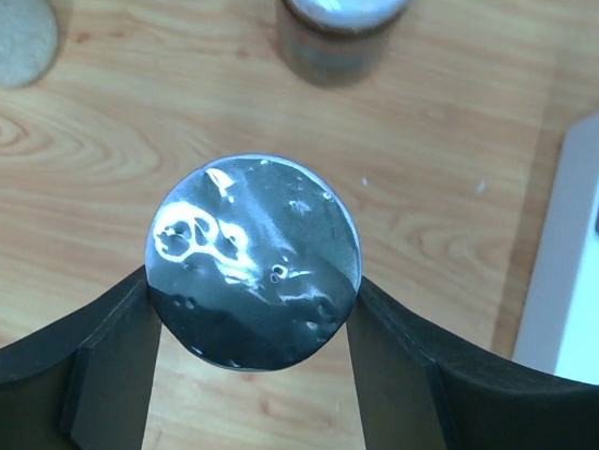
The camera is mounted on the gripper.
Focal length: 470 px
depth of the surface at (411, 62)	27.4 centimetres
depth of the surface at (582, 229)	23.8 centimetres
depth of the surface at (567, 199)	25.5 centimetres
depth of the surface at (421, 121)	27.3 centimetres
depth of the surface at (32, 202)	26.5 centimetres
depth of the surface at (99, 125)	26.8 centimetres
